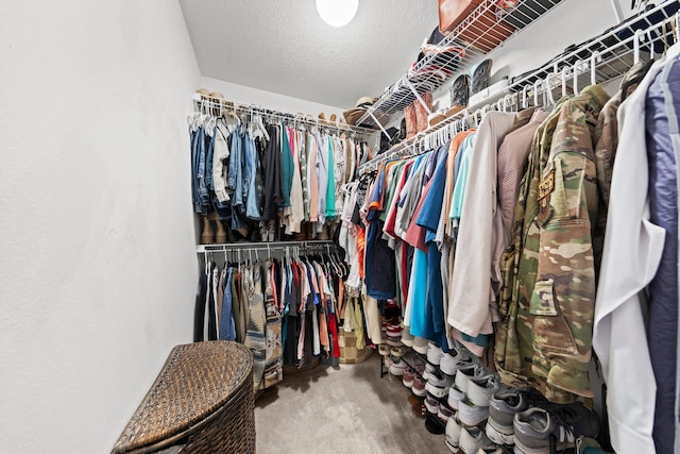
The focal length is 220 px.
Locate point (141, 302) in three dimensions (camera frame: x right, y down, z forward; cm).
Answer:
(-62, 23, 68)

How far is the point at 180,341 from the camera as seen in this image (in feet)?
3.37

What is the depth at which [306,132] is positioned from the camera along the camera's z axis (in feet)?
5.92

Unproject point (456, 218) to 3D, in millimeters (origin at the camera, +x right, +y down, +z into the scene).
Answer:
(411, -30, 774)

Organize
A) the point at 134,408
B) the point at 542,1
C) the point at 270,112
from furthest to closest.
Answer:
the point at 270,112 → the point at 542,1 → the point at 134,408

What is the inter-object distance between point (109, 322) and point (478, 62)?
81.1 inches

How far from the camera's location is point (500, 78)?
4.07ft

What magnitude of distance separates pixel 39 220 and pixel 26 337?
0.19 meters

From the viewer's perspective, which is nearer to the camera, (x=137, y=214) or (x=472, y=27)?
(x=137, y=214)

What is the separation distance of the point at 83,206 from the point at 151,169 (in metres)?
0.39

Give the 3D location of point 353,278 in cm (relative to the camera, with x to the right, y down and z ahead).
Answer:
(9, 35, 152)

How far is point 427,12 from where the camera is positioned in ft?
4.29

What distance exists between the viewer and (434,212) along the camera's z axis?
2.82 ft

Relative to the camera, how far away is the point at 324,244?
211 centimetres

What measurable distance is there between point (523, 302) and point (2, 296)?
1062 millimetres

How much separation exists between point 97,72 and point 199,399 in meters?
0.90

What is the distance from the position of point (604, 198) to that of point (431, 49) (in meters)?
1.12

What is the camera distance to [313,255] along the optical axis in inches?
80.8

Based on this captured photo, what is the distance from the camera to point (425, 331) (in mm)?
915

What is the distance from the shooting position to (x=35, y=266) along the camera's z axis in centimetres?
37

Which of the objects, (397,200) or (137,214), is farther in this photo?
(397,200)

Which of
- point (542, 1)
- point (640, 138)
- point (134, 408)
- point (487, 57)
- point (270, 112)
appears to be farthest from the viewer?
point (270, 112)

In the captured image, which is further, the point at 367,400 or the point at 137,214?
the point at 367,400
